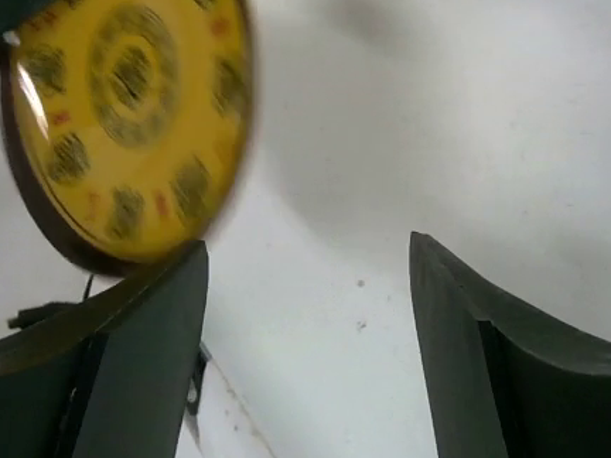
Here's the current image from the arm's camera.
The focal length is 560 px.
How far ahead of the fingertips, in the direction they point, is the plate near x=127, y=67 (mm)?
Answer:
101 millimetres
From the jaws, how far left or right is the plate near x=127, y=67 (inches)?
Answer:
3.0 inches left
